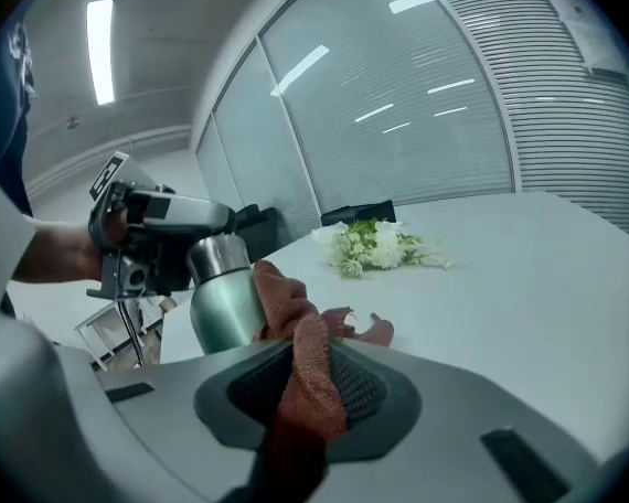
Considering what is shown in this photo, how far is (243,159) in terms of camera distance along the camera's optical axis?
1471mm

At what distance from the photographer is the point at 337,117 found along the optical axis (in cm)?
78.5

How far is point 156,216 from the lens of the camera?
0.104m

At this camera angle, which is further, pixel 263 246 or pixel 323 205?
pixel 263 246

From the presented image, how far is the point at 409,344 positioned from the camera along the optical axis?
0.129m

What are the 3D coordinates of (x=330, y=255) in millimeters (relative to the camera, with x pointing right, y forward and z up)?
(32, 332, -8)

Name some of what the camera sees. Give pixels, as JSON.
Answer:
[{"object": "brown cloth", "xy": [285, 301]}]

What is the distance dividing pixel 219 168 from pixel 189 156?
1147 mm

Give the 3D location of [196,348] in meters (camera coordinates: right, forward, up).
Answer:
(-0.191, 0.213, -0.157)

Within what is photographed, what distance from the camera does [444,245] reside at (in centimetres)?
26.6

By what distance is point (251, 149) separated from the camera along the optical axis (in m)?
1.341

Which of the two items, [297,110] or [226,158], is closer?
[297,110]

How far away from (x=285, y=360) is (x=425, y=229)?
16.71 inches

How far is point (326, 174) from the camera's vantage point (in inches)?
39.36

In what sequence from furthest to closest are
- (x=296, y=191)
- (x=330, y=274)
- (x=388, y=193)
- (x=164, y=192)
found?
(x=296, y=191), (x=388, y=193), (x=330, y=274), (x=164, y=192)

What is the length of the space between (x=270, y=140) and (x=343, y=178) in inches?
27.87

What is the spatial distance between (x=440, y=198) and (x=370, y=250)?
2.199 feet

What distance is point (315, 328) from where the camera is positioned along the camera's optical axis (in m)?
0.101
